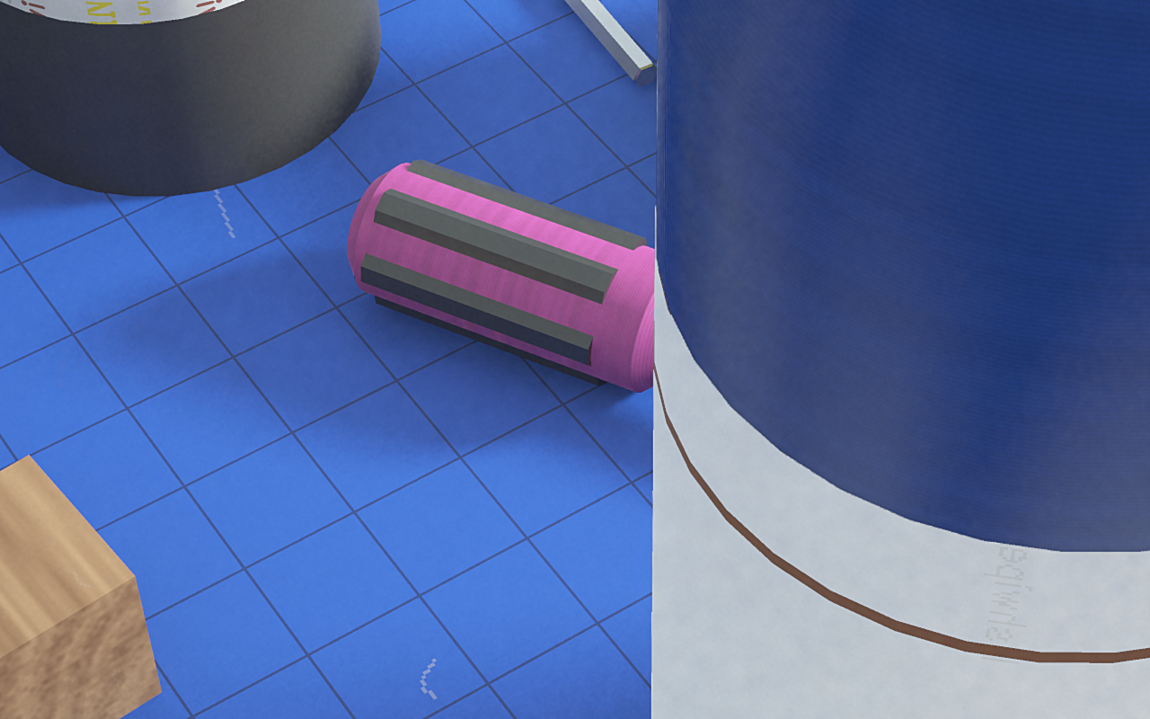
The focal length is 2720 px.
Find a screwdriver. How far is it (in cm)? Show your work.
Location: (508, 272)
Endpoints: (488, 344), (538, 201)
Size in the image = √((538 − 488)² + (344 − 201)²) = 151 px
Physical size ≈ 2.5 cm
Distance from the camera = focal length × physical size / size in the image = 2720 × 2.5 / 151 = 45.0 cm
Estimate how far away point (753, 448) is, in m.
0.245
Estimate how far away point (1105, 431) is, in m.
0.221
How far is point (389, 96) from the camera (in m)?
0.491
